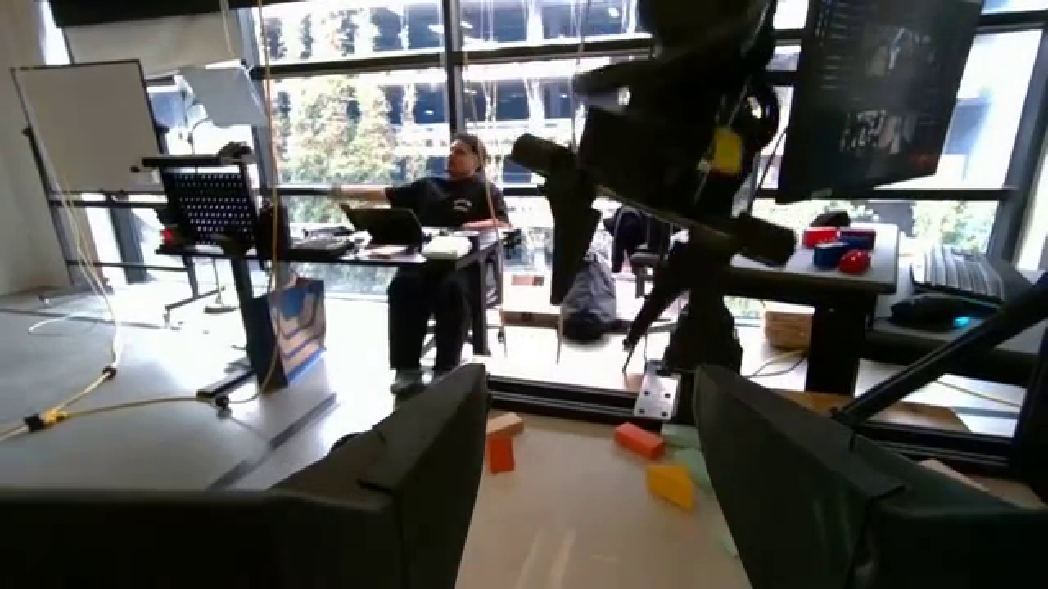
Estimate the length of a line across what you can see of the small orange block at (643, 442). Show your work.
Real size ≈ 6.3 cm
Opposite edges: (616, 430), (663, 451)
Size in pixels = sqrt((663 - 616)^2 + (451 - 430)^2) = 51 px
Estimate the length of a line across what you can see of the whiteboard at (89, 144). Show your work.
Real size ≈ 82.3 cm
Opposite edges: (83, 64), (93, 192)
Size in pixels = sqrt((93 - 83)^2 + (192 - 64)^2) = 128 px
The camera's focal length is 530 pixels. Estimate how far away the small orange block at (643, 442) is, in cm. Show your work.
Distance = focal length * real size / size in pixels = 530 * 6.3 / 51 = 65.5 cm
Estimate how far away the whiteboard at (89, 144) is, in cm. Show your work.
Distance = focal length * real size / size in pixels = 530 * 82.3 / 128 = 340.8 cm
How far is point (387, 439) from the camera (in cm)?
7.3
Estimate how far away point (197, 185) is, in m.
2.215
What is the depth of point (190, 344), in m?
3.437
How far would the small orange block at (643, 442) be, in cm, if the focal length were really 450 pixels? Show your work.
Distance = focal length * real size / size in pixels = 450 * 6.3 / 51 = 55.6 cm
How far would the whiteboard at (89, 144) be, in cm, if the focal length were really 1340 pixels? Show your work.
Distance = focal length * real size / size in pixels = 1340 * 82.3 / 128 = 861.6 cm
